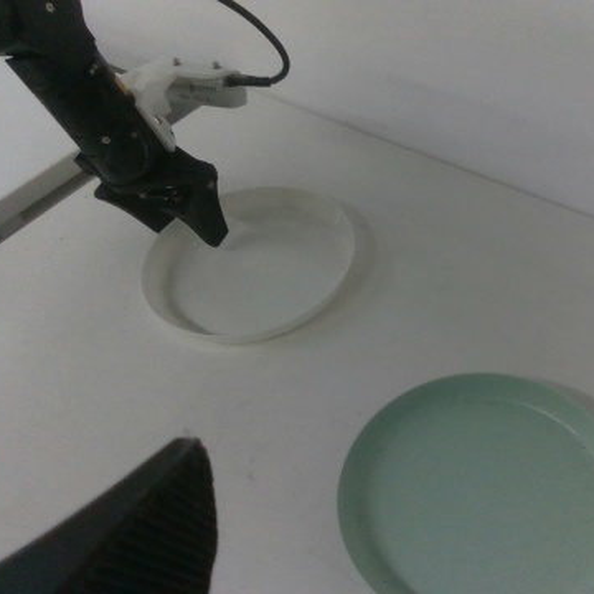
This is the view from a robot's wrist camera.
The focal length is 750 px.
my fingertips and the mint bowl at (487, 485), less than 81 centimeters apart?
yes
